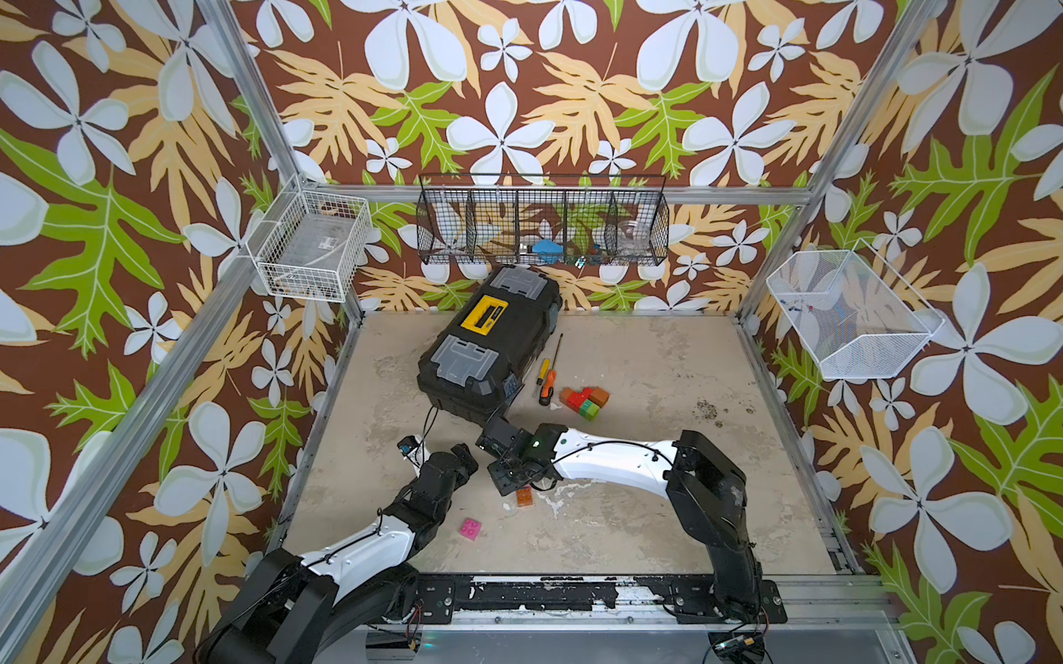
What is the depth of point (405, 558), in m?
0.616
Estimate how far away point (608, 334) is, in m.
1.184
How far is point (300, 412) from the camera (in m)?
0.977
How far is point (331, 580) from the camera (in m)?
0.460
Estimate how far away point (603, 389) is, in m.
1.053
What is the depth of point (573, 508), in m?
0.869
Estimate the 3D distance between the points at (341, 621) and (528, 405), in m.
0.605
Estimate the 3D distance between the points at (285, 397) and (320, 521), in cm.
28.4
